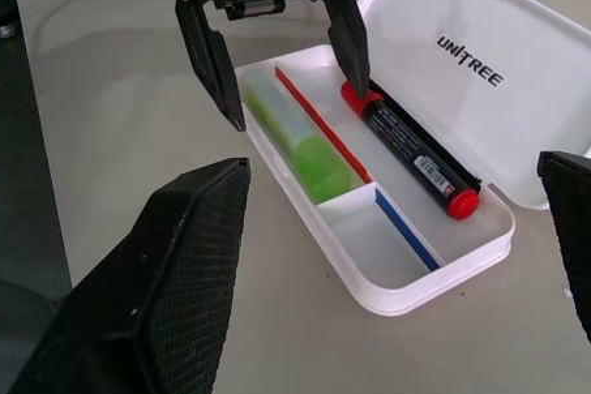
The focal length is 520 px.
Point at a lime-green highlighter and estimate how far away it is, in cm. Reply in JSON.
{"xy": [324, 174], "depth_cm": 28.8}
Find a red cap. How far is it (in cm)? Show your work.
Pixel: (462, 206)
Endpoints: (452, 217), (476, 193)
Size in pixels = sqrt((476 - 452)^2 + (217 - 193)^2) = 34 px
Physical size ≈ 1.8 cm
Depth = focal length * physical size / size in pixels = 520 * 1.8 / 34 = 27.5 cm
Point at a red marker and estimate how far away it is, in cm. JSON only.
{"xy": [442, 183], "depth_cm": 28.1}
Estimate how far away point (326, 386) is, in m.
0.21
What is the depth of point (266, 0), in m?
0.31
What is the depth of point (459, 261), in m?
0.24
